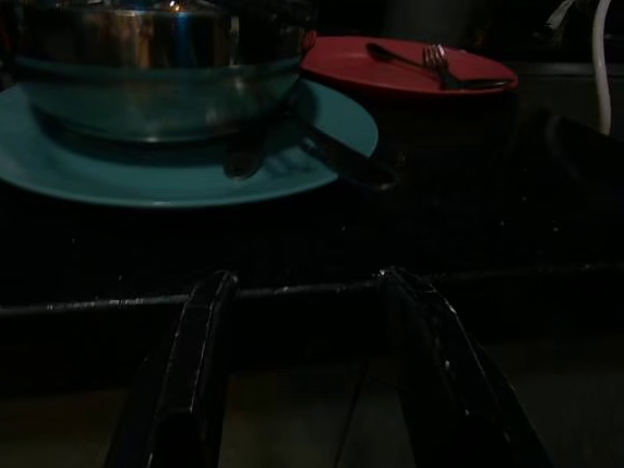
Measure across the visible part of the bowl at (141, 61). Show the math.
Real size ≈ 13.7 cm
Edge pixels: (4, 58), (297, 65)
Size in pixels = √((297 - 4)² + (65 - 58)²) = 293 px
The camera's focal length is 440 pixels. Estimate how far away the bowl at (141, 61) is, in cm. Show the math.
Distance = focal length · real size / size in pixels = 440 · 13.7 / 293 = 20.6 cm
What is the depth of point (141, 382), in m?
0.07
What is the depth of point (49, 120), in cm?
24.0
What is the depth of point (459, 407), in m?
0.07
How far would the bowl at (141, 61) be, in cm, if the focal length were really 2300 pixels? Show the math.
Distance = focal length · real size / size in pixels = 2300 · 13.7 / 293 = 107.5 cm
